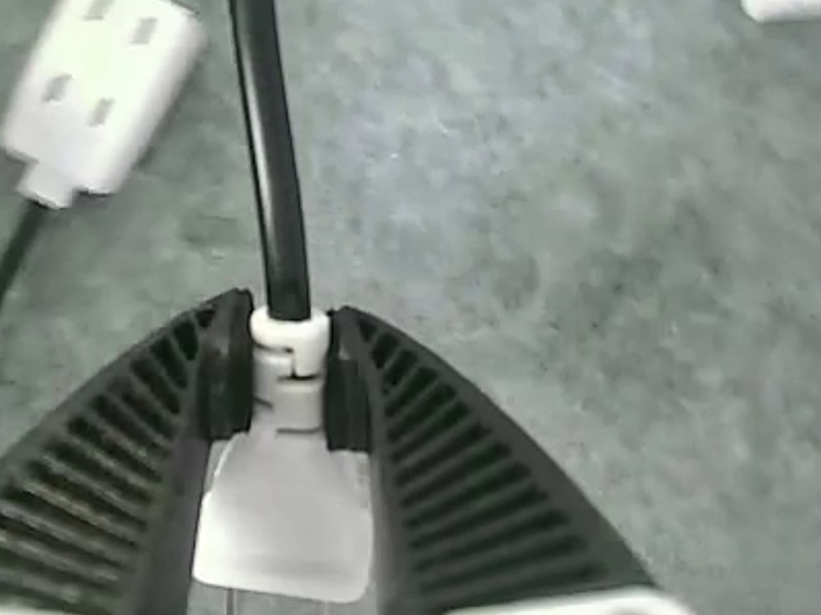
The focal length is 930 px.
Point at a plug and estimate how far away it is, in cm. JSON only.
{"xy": [118, 46], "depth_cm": 23.9}
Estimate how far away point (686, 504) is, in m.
0.235
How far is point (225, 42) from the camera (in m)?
0.258
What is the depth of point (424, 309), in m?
0.240
